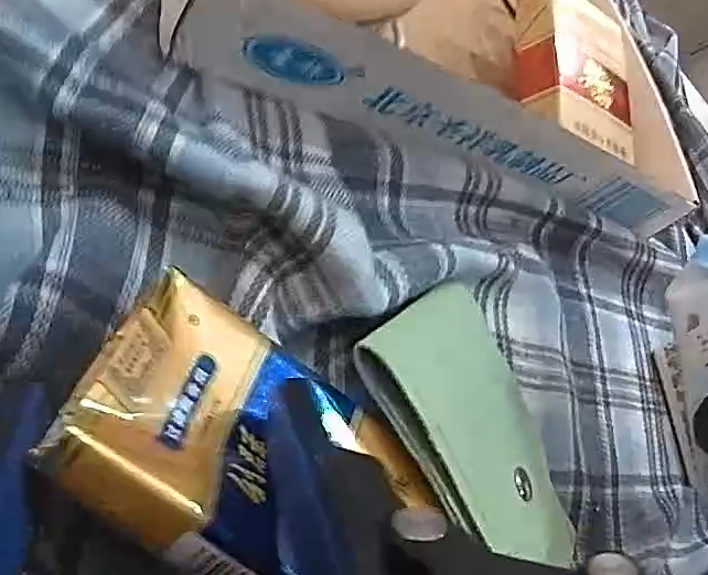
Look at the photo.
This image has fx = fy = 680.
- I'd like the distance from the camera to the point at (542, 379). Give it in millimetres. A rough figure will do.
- Close to 223 mm.
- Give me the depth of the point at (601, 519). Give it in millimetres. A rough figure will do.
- That's 217 mm.
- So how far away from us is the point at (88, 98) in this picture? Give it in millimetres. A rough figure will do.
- I'd say 140 mm.
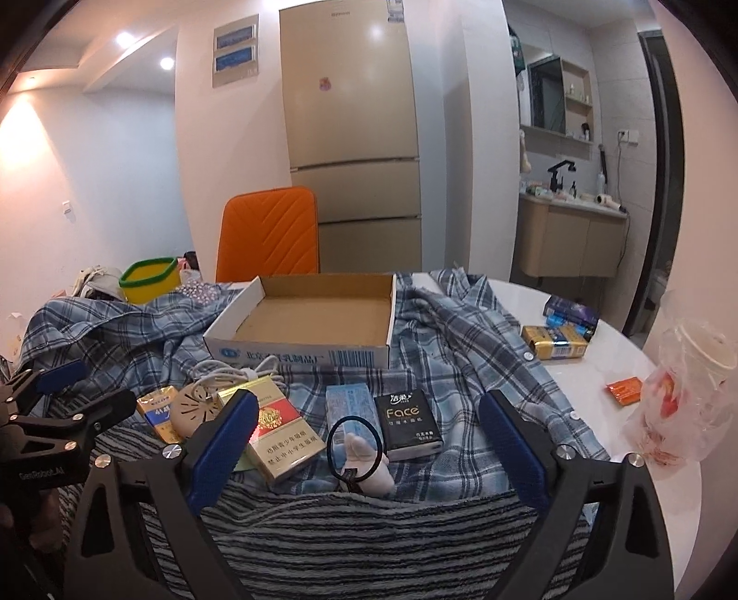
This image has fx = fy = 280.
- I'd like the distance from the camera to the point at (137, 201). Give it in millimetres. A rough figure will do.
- Close to 2136 mm.
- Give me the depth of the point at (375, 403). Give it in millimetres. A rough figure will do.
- That's 254 mm.
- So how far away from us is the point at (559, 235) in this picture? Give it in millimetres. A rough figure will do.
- I'd say 1165 mm.
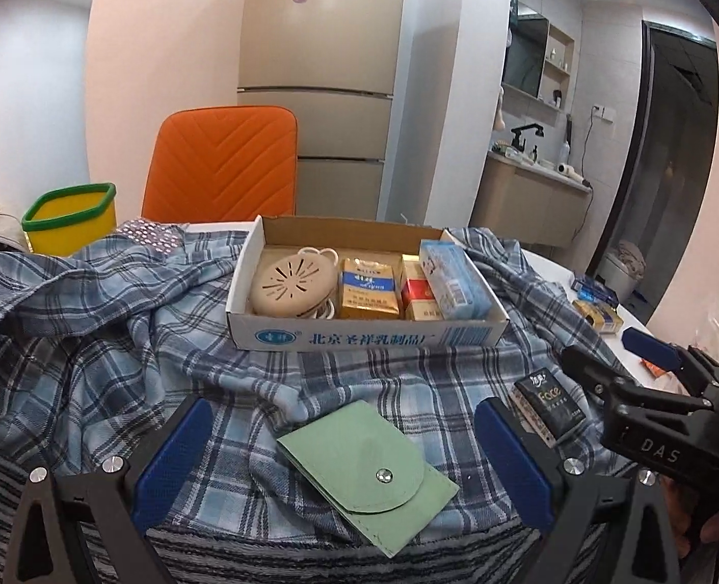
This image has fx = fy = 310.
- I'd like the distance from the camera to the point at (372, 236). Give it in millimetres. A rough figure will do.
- Close to 393 mm.
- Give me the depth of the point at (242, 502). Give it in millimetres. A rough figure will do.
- That's 141 mm.
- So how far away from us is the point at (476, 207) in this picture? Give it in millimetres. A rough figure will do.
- I'd say 1459 mm.
